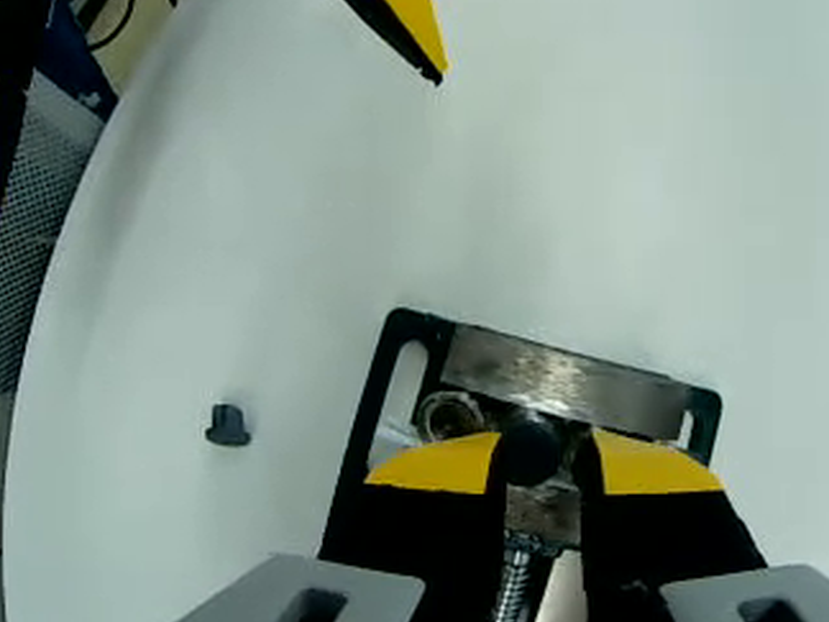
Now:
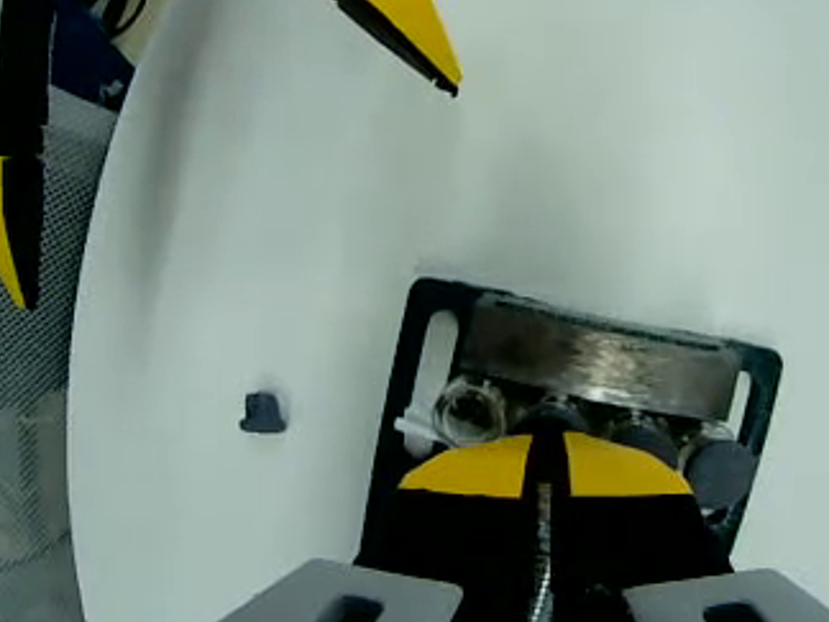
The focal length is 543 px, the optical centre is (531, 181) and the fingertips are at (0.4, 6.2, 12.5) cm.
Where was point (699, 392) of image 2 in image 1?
[654, 415]
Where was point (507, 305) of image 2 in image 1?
[482, 331]
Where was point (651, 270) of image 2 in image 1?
[608, 307]
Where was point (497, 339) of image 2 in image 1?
[474, 358]
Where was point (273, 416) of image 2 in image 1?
[238, 428]
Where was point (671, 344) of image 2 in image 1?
[629, 371]
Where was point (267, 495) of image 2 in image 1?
[225, 510]
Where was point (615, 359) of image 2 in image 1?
[580, 380]
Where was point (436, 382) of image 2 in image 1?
[403, 406]
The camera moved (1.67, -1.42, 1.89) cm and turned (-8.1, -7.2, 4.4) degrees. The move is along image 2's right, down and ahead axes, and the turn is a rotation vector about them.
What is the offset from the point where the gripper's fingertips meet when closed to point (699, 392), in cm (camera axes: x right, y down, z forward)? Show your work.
Same point in image 1: (654, 415)
Lens distortion: significant, but it mostly cancels in the depth
Without the rotation = (654, 415) rotated by (8.1, 7.2, -4.4) degrees = (735, 323)
Parallax in y = 323 - 392 = -69 px
Pixels from centre = 323 - 181 = 142 px
Depth = (focal length · move down - pixels from centre · move ahead) / parallax = (543 · (-1.42) - 142 · 1.89) / (-69) = (-771.06 - 268.38) / (-69) = -1039.44 / (-69) = 15.1 cm
Right of the camera ≈ 5.1 cm
Down from the camera ≈ 6.4 cm
From the fingertips = (right, down, depth) - fingertips = (5.1, 6.4, 15.1) - (0.4, 6.2, 12.5) = (4.7, 0.2, 2.6) cm
Is that point where the fingertips would close? no
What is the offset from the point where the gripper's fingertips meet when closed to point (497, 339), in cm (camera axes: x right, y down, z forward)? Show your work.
Same point in image 1: (474, 358)
Lens distortion: small
Without the rotation = (474, 358) rotated by (8.1, 7.2, -4.4) degrees = (554, 277)
Parallax in y = 277 - 339 = -62 px
Pixels from centre = 277 - 181 = 96 px
Depth = (focal length · move down - pixels from centre · move ahead) / parallax = (543 · (-1.42) - 96 · 1.89) / (-62) = (-771.06 - 181.44) / (-62) = -952.5 / (-62) = 15.4 cm
Right of the camera = (x - centre x) · depth / focal length = (497 - 531) · 15.4 / 543 = -1.0 cm
Down from the camera = (y - centre y) · depth / focal length = (339 - 181) · 15.4 / 543 = 4.5 cm
From the fingertips = (right, down, depth) - fingertips = (-1.0, 4.5, 15.4) - (0.4, 6.2, 12.5) = (-1.4, -1.7, 2.9) cm
Is that point where the fingertips would close? no
